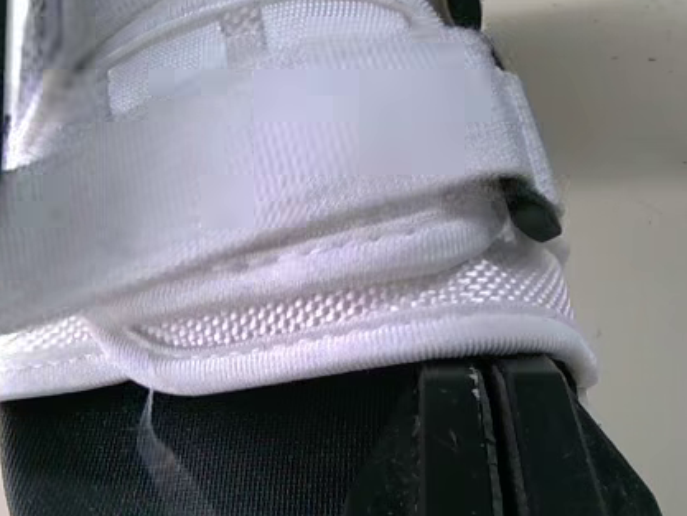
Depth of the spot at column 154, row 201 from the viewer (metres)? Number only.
0.084
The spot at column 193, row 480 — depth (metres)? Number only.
0.097
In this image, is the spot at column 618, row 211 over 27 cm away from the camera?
no
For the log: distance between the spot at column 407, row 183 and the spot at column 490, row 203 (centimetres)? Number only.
1.5
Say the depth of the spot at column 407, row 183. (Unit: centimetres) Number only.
8.0
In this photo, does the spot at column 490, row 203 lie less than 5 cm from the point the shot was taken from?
no
